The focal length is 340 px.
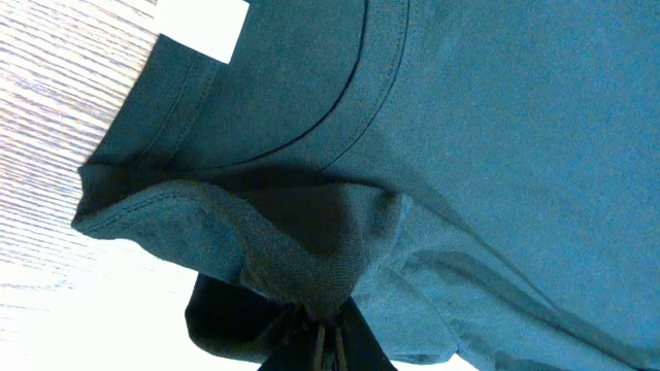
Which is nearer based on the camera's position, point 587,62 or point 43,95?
point 43,95

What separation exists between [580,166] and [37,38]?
29.1cm

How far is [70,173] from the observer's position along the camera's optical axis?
153mm

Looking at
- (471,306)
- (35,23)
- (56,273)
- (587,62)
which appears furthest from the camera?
(471,306)

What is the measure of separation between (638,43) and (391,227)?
177 mm

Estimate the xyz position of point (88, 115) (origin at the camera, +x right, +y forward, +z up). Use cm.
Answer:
(-10.8, 14.7, 3.1)

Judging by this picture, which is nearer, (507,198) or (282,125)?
(282,125)

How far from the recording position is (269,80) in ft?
0.51

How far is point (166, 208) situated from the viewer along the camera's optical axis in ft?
0.47

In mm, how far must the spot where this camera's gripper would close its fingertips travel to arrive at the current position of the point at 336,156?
94

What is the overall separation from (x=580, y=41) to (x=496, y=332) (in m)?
0.19

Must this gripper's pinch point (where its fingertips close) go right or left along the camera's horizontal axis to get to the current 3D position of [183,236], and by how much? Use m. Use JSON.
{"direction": "left", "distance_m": 0.068}

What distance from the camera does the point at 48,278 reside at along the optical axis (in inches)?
6.56

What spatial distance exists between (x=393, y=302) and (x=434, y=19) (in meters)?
0.16

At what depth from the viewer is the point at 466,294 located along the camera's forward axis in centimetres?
21.3

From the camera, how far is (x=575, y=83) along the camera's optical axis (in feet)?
0.63

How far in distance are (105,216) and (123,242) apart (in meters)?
0.03

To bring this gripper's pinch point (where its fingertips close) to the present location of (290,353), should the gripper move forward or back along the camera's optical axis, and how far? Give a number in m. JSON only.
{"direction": "back", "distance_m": 0.036}

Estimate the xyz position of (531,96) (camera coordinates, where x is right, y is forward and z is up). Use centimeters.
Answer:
(11.3, 18.8, 5.1)

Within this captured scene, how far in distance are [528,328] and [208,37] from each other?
0.27 metres

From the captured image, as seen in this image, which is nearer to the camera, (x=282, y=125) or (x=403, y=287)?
(x=282, y=125)

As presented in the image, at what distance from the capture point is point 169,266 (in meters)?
0.18

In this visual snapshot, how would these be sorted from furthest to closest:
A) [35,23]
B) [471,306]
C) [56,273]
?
[471,306], [56,273], [35,23]

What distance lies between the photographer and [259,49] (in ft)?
0.50

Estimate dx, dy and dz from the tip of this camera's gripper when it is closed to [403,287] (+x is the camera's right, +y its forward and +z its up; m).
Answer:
(0.044, 0.103, -0.026)

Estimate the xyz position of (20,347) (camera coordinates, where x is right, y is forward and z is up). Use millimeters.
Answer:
(-164, 175, -85)

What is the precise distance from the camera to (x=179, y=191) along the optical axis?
0.445 ft
